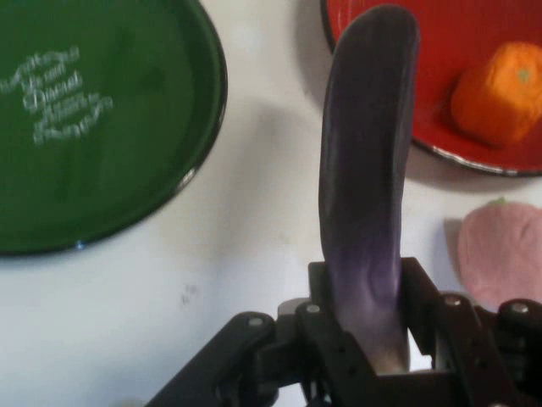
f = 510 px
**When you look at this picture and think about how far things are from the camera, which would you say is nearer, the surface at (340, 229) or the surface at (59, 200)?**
I'd say the surface at (340, 229).

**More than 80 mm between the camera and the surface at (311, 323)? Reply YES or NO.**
YES

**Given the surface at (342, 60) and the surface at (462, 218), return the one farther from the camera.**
The surface at (462, 218), I'd say.

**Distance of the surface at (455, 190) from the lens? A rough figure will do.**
Depth: 355 mm.

